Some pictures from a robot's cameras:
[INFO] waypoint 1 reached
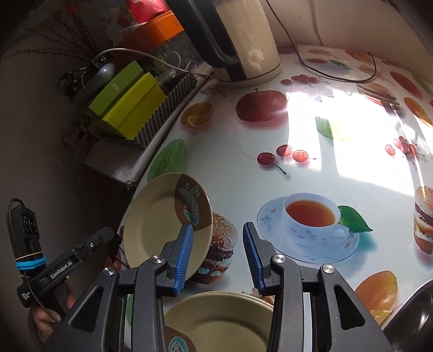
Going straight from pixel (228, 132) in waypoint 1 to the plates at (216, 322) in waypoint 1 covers nine inches.
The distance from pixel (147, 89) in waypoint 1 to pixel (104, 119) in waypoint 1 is five inches.
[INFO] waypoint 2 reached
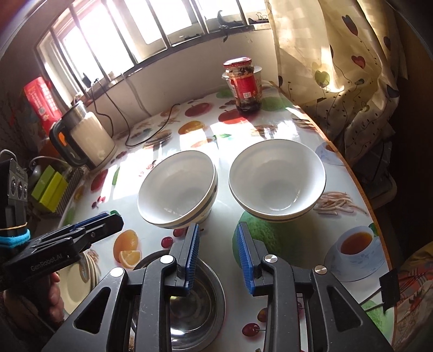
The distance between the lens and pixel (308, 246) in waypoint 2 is seven inches.
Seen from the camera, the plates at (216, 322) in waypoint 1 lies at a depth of five inches.
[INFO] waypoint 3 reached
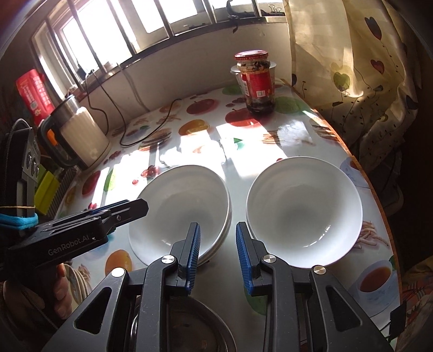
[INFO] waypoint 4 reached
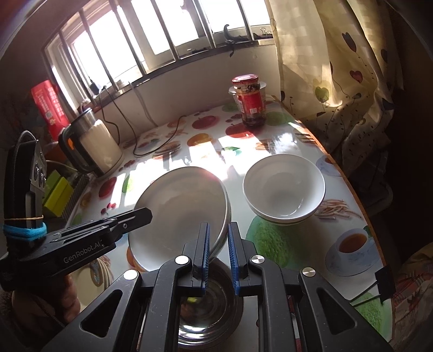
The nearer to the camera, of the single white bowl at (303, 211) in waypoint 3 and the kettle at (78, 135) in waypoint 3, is the single white bowl.
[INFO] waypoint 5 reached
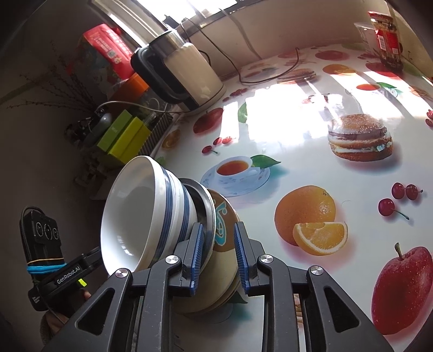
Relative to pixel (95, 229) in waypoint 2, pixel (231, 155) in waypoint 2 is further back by seven inches.
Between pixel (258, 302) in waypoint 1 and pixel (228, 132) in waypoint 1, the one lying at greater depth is pixel (228, 132) in waypoint 1.
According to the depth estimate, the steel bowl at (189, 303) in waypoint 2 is six inches from the camera.
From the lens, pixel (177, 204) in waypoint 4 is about seven inches away.
